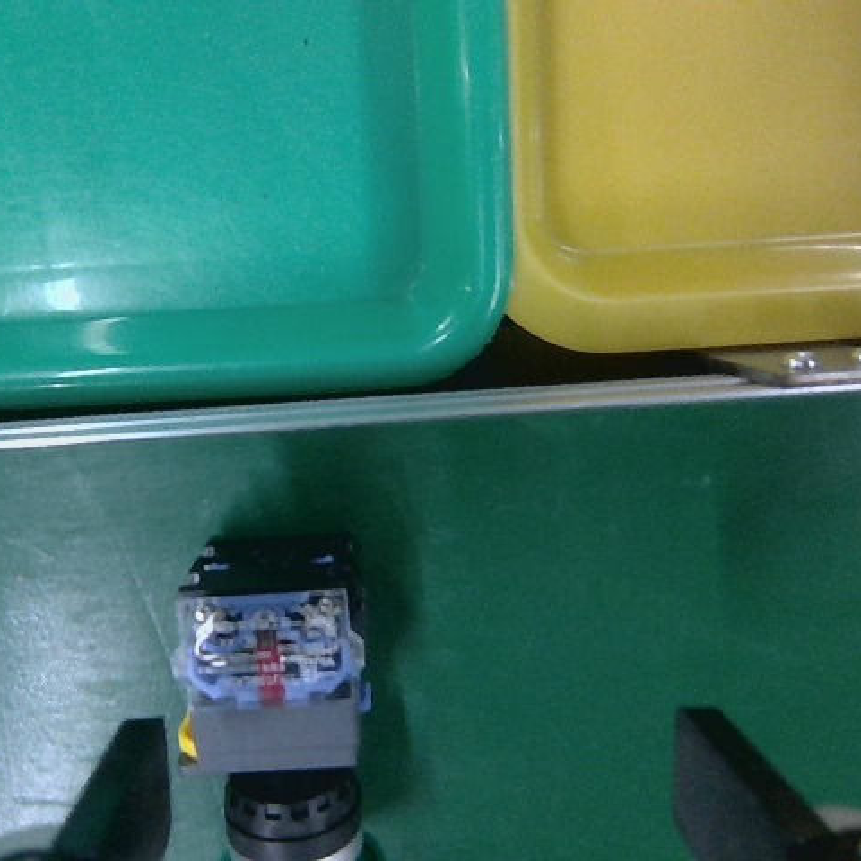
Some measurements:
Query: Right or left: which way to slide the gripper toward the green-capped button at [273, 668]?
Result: Hmm, left.
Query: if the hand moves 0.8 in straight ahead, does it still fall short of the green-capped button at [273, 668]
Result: Yes
